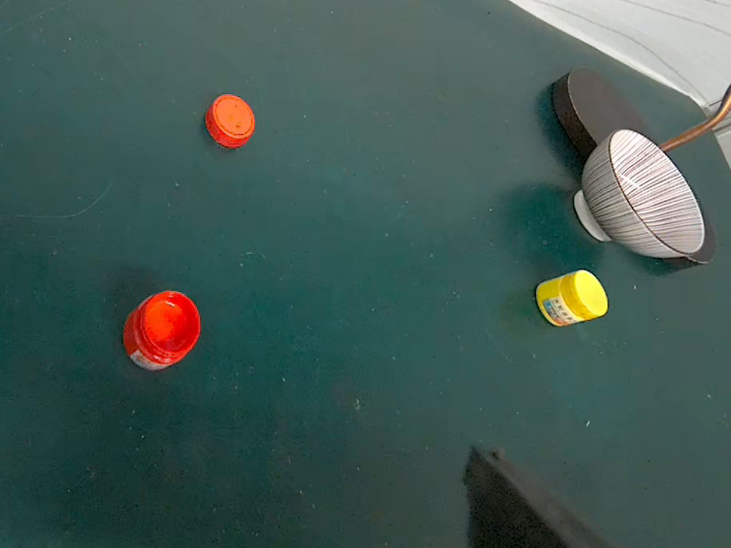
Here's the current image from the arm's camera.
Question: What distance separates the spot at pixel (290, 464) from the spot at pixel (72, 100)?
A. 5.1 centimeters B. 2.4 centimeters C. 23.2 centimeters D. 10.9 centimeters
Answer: C

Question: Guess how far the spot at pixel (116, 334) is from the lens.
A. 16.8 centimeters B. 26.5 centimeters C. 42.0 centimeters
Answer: B

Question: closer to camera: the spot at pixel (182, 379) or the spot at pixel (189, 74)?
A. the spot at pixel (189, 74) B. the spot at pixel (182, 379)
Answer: B

